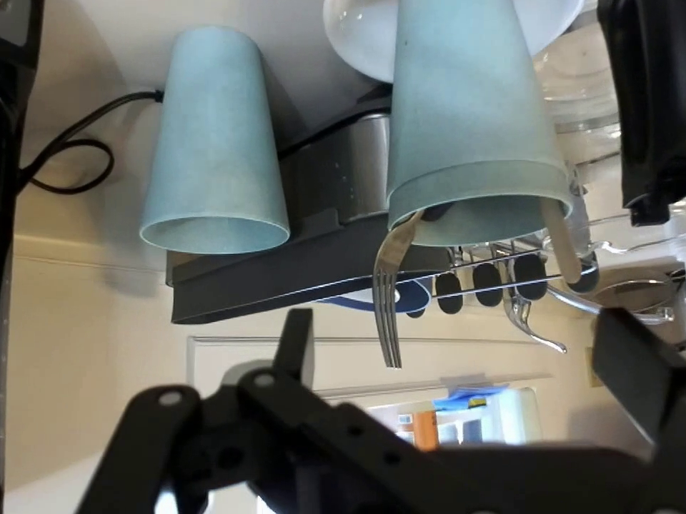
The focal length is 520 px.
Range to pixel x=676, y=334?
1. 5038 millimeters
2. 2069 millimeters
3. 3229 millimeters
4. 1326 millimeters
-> 4.
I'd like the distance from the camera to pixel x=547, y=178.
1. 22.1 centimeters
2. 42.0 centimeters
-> 1.
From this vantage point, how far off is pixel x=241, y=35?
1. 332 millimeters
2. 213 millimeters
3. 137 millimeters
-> 1.
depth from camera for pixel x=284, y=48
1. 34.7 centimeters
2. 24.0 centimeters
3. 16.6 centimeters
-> 1.
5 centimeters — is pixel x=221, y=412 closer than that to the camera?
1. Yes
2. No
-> 2.
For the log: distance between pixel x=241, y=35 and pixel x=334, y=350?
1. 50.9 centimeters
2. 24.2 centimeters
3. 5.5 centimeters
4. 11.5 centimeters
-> 1.
